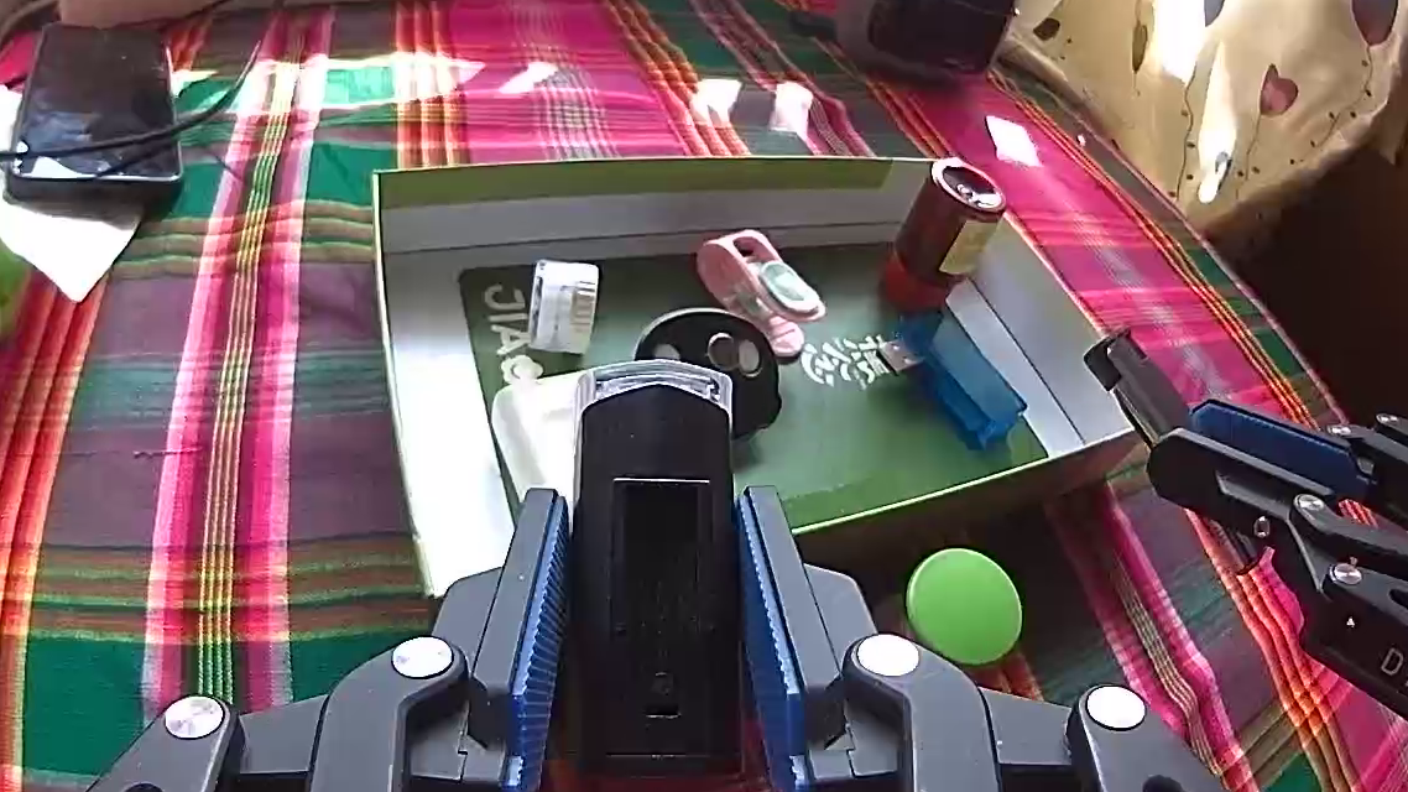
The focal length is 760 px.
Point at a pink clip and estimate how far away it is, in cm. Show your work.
Position in the image: (757, 284)
Opposite edges: (713, 239), (805, 339)
Apparent span = √((805 - 713)² + (339 - 239)²) = 136 px
Real span ≈ 4.7 cm
Distance = focal length × real span / apparent span = 760 × 4.7 / 136 = 26.3 cm
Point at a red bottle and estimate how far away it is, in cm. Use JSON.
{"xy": [943, 234], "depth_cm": 25.8}
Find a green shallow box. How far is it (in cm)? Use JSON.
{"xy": [646, 185], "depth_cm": 26.9}
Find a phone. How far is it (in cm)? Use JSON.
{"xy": [95, 116], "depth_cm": 25.2}
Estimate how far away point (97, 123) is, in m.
0.250
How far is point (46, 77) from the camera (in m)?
0.253
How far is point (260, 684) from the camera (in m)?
0.149
